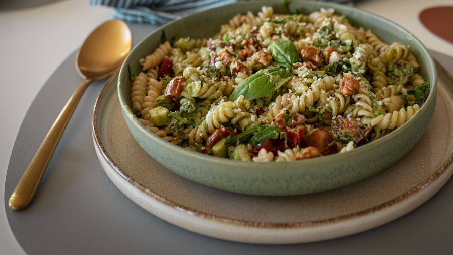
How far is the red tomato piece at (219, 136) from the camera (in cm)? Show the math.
Endpoints: (205, 147), (234, 130)
Actual span ≈ 2.2 cm
Apparent span = √((234 − 205)² + (147 − 130)²) = 34 px
Focal length ≈ 770 px
Depth = focal length × actual span / apparent span = 770 × 2.2 / 34 = 49.8 cm
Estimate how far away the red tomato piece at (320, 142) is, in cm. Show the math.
Endpoints: (303, 145), (336, 145)
Actual span ≈ 2.2 cm
Apparent span = 336 − 303 = 33 px
Depth = focal length × actual span / apparent span = 770 × 2.2 / 33 = 51.3 cm
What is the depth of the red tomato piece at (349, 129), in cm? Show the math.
Endpoints: (331, 120), (369, 132)
Actual span ≈ 2.7 cm
Apparent span = √((369 − 331)² + (132 − 120)²) = 40 px
Depth = focal length × actual span / apparent span = 770 × 2.7 / 40 = 52.0 cm
